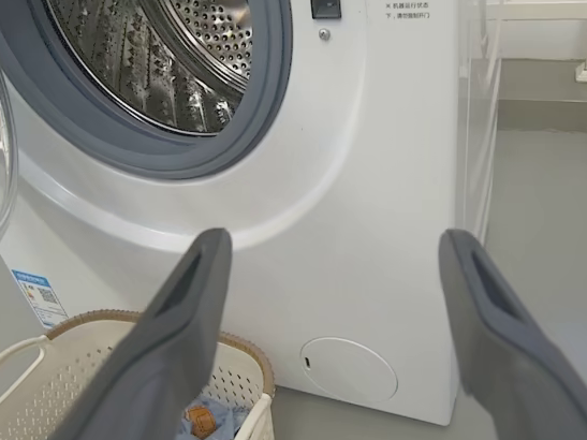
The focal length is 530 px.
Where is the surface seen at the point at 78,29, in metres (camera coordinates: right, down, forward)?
(-0.226, -0.201, 0.551)

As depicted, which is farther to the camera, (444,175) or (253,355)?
(253,355)

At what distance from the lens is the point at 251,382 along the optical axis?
1.786ft

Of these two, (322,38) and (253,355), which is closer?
(322,38)

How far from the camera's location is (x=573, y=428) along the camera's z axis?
0.066 metres

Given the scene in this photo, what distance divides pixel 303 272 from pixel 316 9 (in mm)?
235

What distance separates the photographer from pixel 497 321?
0.272 ft

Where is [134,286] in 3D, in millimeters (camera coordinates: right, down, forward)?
(-175, 71, 609)

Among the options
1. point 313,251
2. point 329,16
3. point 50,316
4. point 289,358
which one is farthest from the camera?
point 50,316

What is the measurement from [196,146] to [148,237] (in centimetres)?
12.2

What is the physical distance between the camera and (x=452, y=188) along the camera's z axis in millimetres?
379

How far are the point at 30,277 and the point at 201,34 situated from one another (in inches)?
14.73

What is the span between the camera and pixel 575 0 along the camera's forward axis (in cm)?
97.3

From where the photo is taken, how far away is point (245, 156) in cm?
46.3

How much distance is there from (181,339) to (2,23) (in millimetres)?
504

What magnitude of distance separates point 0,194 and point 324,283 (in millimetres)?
267

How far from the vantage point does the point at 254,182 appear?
0.473 metres

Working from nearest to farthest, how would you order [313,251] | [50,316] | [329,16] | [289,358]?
1. [329,16]
2. [313,251]
3. [289,358]
4. [50,316]

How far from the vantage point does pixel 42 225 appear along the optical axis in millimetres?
615

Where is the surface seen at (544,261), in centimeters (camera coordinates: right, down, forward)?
(35.5, 5.8, 74.9)

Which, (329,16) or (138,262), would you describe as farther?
(138,262)

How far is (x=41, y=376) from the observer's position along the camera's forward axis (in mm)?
581

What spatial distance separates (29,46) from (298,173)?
29.0 cm
